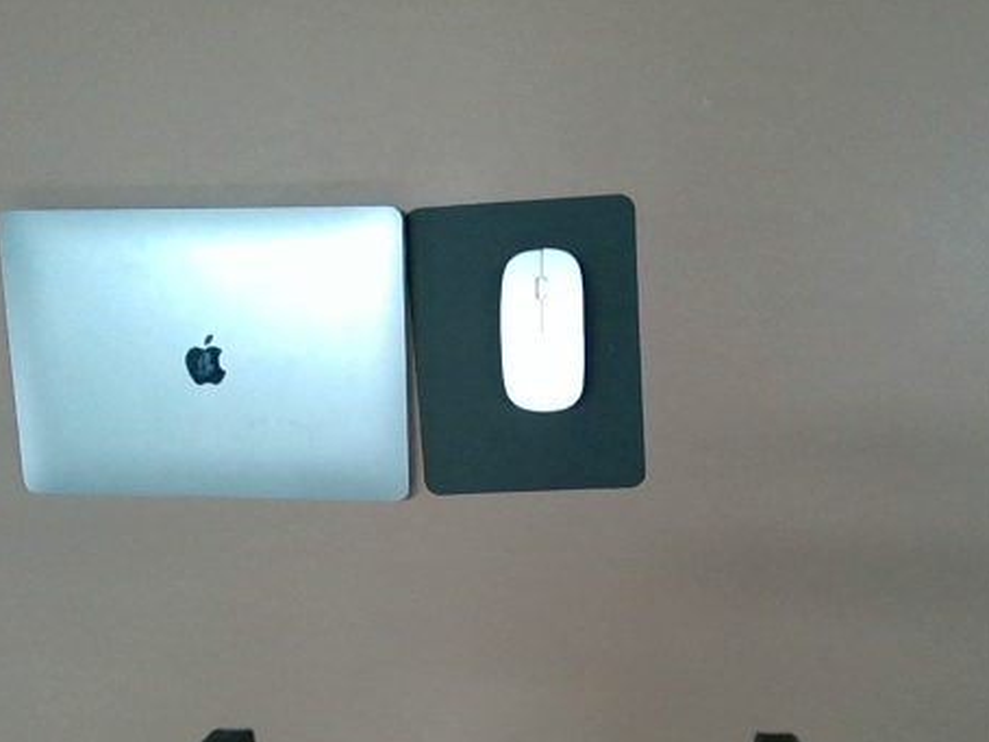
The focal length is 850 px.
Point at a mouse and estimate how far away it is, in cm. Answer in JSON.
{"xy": [544, 329], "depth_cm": 58.9}
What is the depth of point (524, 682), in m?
0.648
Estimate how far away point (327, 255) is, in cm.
59.5
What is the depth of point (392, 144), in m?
0.591
